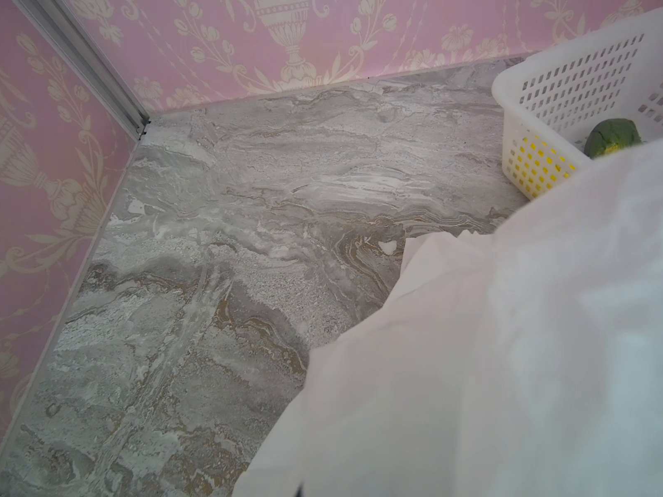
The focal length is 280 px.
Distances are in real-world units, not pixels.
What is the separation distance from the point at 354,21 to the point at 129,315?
1.653ft

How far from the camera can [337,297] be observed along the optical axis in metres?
0.301

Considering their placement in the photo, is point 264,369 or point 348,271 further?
point 348,271

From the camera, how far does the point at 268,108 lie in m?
0.485

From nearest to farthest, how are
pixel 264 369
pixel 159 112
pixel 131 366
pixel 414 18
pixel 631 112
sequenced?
pixel 264 369 < pixel 131 366 < pixel 631 112 < pixel 414 18 < pixel 159 112

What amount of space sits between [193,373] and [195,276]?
0.345 feet

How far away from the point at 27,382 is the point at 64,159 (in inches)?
11.24

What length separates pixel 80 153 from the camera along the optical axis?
1.503ft

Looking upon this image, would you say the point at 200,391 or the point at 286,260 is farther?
the point at 286,260

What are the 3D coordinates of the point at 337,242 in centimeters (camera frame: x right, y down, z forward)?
(0.7, -0.7, 33.4)

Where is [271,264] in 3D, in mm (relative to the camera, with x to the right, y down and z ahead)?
(-70, 17, 334)

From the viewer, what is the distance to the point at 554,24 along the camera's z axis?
450mm

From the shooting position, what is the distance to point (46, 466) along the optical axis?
0.884 feet

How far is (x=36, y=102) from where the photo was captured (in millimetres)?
404

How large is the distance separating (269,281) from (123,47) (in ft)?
1.515

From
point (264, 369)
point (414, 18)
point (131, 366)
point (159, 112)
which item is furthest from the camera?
point (159, 112)

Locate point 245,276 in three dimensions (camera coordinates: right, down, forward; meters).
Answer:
(-0.098, 0.030, 0.331)

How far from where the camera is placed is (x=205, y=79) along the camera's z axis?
0.516m

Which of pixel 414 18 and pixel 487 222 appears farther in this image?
pixel 414 18

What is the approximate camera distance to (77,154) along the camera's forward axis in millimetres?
454

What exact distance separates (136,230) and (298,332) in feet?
0.894

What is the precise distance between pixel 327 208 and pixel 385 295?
13.3cm

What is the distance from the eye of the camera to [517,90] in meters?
0.279
